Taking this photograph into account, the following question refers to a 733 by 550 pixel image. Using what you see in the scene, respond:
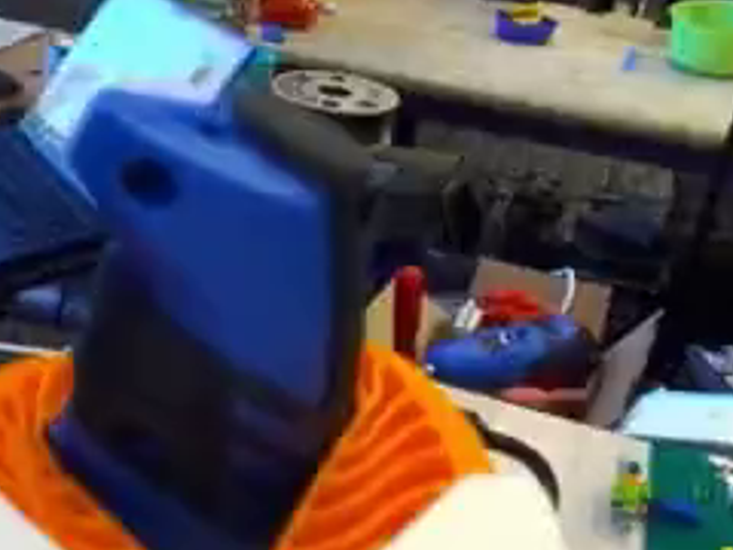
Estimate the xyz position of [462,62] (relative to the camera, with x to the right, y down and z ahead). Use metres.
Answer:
(0.177, -0.404, 2.185)

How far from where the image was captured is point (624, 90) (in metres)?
2.15

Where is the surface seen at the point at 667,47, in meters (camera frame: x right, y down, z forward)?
(0.625, -0.482, 2.502)

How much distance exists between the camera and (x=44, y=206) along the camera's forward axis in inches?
42.93

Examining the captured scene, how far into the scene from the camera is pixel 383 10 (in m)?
2.50

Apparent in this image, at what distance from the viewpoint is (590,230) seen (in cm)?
271.8

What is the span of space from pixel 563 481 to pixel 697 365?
0.34 meters

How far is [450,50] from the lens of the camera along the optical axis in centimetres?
224.3

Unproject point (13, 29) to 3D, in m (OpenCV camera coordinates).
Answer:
(-0.621, -0.436, 1.910)

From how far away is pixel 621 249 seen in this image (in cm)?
265.0

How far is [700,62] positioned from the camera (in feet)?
7.65

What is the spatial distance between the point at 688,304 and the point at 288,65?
2.814 feet

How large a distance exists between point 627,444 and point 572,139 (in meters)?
1.23

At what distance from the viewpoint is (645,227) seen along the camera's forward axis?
2.74 m

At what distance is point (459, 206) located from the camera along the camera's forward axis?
2.86 meters
